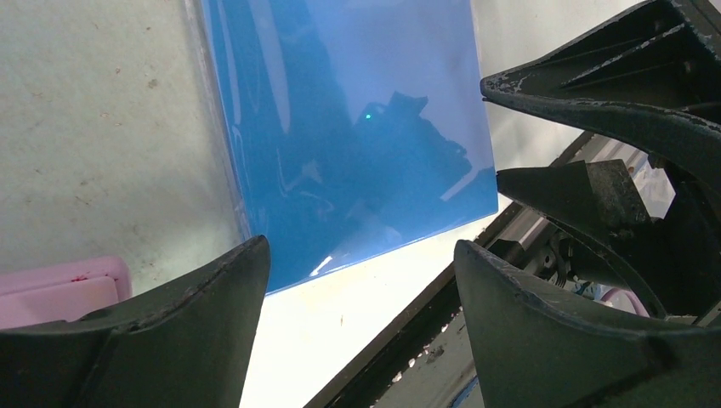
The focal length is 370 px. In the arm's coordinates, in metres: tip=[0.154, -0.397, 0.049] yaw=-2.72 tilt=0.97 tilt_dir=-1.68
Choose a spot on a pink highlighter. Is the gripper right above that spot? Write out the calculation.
Pink highlighter: pixel (51, 293)
Where the gripper would land: (315, 237)
Error right in the image ≈ -0.098 m
Error up in the image ≈ -0.006 m
Image right, in the arm's axes = (cos(yaw), sin(yaw)) = (cos(-2.72), sin(-2.72)) = (-0.912, -0.409)
Image up, in the arm's axes = (-sin(yaw), cos(yaw)) = (0.409, -0.912)
Move = error right * image right + error up * image up = -0.098 * (-0.912, -0.409) + (-0.006) * (0.409, -0.912) = (0.087, 0.046) m
Goal = tip + move = (0.154, -0.397) + (0.087, 0.046) = (0.241, -0.351) m
Length of the move = sqrt(0.087^2 + 0.046^2) = 0.098 m
Lined up (within 0.02 m)? 0.098 >= 0.02, so no
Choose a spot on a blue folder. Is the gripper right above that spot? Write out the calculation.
Blue folder: pixel (349, 76)
Where the gripper would land: (315, 237)
Error right in the image ≈ 0.018 m
Error up in the image ≈ 0.079 m
Image right, in the arm's axes = (cos(yaw), sin(yaw)) = (cos(-2.72), sin(-2.72)) = (-0.912, -0.409)
Image up, in the arm's axes = (-sin(yaw), cos(yaw)) = (0.409, -0.912)
Move = error right * image right + error up * image up = 0.018 * (-0.912, -0.409) + 0.079 * (0.409, -0.912) = (0.016, -0.079) m
Goal = tip + move = (0.154, -0.397) + (0.016, -0.079) = (0.170, -0.476) m
Length of the move = sqrt(0.016^2 + (-0.079)^2) = 0.081 m
Lined up (within 0.02 m)? 0.081 >= 0.02, so no
